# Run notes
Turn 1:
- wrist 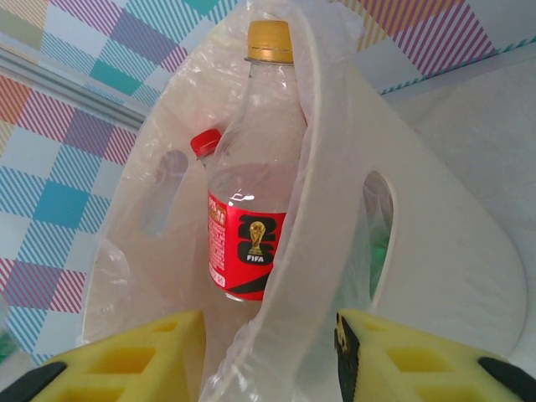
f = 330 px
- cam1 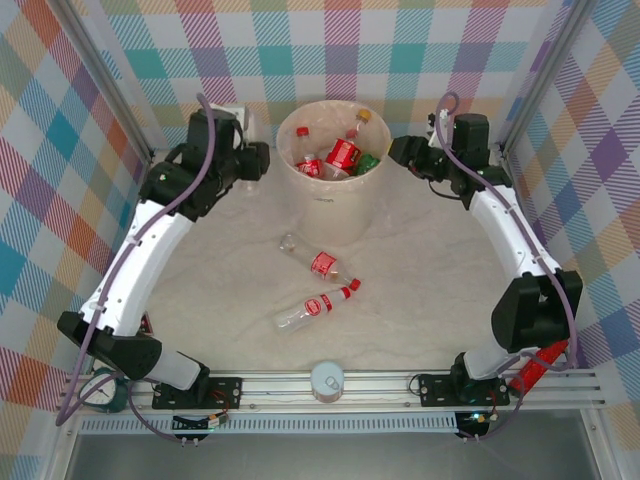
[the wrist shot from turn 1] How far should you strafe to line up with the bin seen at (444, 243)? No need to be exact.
Right by 9cm.
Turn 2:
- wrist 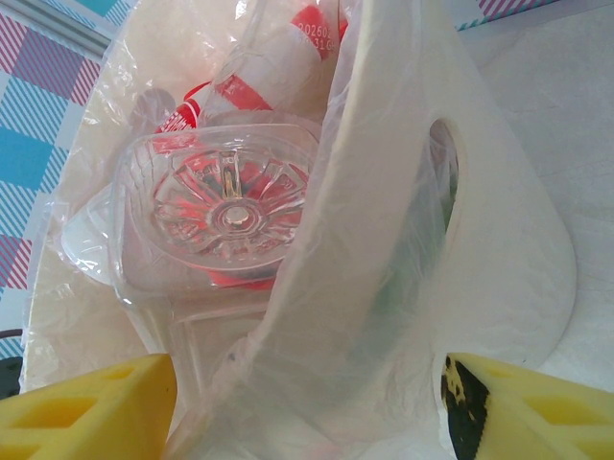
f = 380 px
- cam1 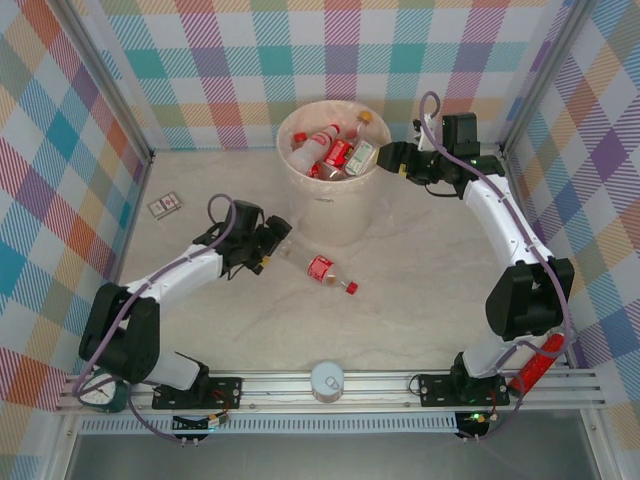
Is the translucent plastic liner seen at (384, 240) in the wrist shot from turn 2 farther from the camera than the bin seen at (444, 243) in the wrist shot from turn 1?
No.
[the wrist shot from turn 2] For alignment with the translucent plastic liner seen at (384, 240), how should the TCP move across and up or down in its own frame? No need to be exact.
Right by 2cm; up by 3cm.
